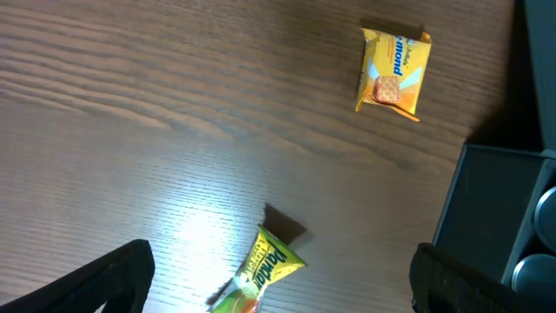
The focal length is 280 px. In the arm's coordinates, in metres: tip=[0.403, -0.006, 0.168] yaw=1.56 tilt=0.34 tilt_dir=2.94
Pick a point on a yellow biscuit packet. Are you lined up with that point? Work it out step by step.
Yellow biscuit packet: at (396, 55)
Where the gripper would land: (266, 170)
Gap right in the image: about 0.107 m
Gap up in the image: about 0.101 m
Image right, in the arm's axes = (cos(yaw), sin(yaw)) = (cos(1.56), sin(1.56)) = (0.011, 1.000)
Image up, in the arm's axes = (-sin(yaw), cos(yaw)) = (-1.000, 0.011)
Move = gap right * image right + gap up * image up = 0.107 * (0.011, 1.000) + 0.101 * (-1.000, 0.011) = (-0.100, 0.108) m
Goal = tip + move = (0.403, -0.006) + (-0.100, 0.108) = (0.303, 0.102) m
Distance to move = sqrt((-0.100)^2 + 0.108^2) = 0.147 m
Lined up (within 0.02 m)? 0.147 >= 0.02, so no
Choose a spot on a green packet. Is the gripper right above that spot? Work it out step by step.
Green packet: at (273, 261)
Where the gripper would land: (266, 170)
Gap right in the image: about 0.005 m
Gap up in the image: about -0.076 m
Image right, in the arm's axes = (cos(yaw), sin(yaw)) = (cos(1.56), sin(1.56)) = (0.011, 1.000)
Image up, in the arm's axes = (-sin(yaw), cos(yaw)) = (-1.000, 0.011)
Move = gap right * image right + gap up * image up = 0.005 * (0.011, 1.000) + (-0.076) * (-1.000, 0.011) = (0.076, 0.004) m
Goal = tip + move = (0.403, -0.006) + (0.076, 0.004) = (0.479, -0.002) m
Distance to move = sqrt(0.076^2 + 0.004^2) = 0.076 m
Lined up (within 0.02 m)? 0.076 >= 0.02, so no
